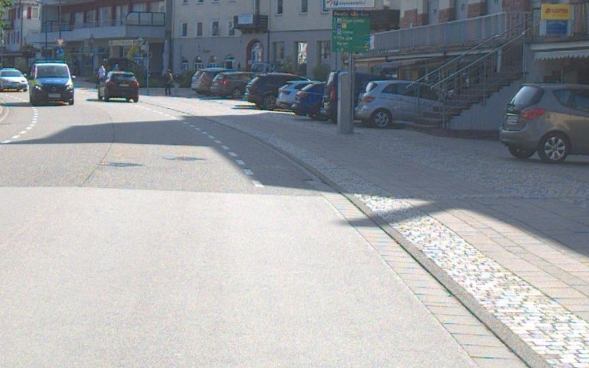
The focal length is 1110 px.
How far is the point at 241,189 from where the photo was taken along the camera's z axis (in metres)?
16.0

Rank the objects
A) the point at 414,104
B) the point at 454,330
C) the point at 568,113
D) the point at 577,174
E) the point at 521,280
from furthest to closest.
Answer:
the point at 414,104, the point at 568,113, the point at 577,174, the point at 521,280, the point at 454,330

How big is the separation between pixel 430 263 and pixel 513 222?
2.96 m

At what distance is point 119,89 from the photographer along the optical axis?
5761 centimetres

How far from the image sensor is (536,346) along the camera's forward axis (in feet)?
23.6

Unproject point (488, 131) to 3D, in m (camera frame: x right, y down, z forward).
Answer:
(5.73, -1.52, 33.40)

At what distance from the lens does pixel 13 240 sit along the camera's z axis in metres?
10.4

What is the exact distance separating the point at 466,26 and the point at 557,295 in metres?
31.6

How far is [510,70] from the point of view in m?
33.9

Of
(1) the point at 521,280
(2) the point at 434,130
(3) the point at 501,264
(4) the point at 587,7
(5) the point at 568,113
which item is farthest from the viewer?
(2) the point at 434,130

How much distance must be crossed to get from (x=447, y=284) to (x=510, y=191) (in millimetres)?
7438

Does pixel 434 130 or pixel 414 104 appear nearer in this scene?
pixel 434 130

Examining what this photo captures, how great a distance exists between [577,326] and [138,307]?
298 cm

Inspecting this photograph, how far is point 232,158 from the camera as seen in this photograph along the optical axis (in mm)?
21631

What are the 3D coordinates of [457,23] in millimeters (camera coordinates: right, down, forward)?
(5919, -5576, 40475)

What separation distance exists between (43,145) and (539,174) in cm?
1097

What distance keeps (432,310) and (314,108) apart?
34104 mm

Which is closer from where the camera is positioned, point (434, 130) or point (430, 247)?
point (430, 247)

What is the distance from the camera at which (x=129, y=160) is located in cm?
2000

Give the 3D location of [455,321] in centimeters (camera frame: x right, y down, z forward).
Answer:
(112, 91, 791)

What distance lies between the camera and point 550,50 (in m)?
32.2

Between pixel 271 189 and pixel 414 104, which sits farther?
pixel 414 104

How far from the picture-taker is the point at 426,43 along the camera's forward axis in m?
44.3
